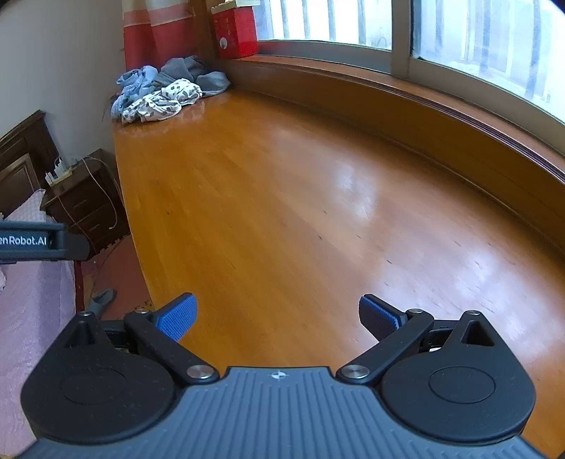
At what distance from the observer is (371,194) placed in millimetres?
282

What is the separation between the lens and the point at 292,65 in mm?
493

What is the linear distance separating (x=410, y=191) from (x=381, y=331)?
0.238m

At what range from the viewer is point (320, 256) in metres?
0.229

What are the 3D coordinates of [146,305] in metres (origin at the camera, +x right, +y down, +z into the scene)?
(-0.612, 0.371, 1.054)

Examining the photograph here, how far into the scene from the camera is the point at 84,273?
3.942 feet

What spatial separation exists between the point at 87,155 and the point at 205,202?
150.9cm

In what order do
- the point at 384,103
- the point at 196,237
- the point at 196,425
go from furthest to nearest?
the point at 384,103 > the point at 196,237 > the point at 196,425

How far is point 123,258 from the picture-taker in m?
1.271

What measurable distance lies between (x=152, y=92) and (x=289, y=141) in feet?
2.042

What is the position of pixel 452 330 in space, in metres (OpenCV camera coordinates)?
(0.062, 0.037, 0.070)

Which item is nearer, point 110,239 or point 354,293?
point 354,293

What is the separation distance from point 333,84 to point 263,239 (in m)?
0.362

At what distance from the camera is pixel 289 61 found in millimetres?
532

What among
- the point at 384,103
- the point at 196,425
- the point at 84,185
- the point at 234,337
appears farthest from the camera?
the point at 84,185

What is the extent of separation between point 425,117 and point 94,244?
5.438 feet

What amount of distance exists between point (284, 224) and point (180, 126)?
39.9 cm

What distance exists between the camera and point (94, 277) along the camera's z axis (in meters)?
1.183

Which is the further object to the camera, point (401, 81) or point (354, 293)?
point (401, 81)

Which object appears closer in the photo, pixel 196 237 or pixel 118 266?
pixel 196 237

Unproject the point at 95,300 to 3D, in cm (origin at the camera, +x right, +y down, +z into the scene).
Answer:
(-91.2, 37.6, 101.4)

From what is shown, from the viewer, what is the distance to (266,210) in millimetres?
281

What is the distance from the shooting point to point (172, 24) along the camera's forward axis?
66.2cm
